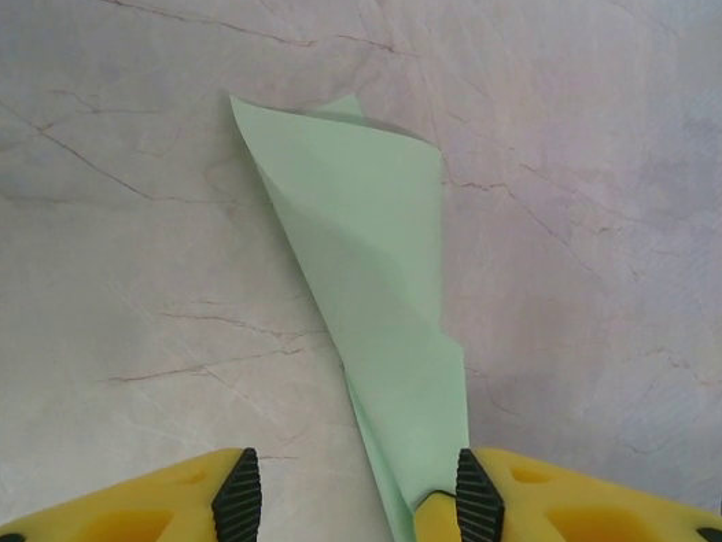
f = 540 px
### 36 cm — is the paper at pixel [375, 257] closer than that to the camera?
yes

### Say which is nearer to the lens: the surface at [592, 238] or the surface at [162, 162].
surface at [162, 162]

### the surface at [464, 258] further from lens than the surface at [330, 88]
yes

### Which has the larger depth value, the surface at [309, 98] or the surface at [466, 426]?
surface at [466, 426]

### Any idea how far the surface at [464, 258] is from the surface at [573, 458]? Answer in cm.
14.6

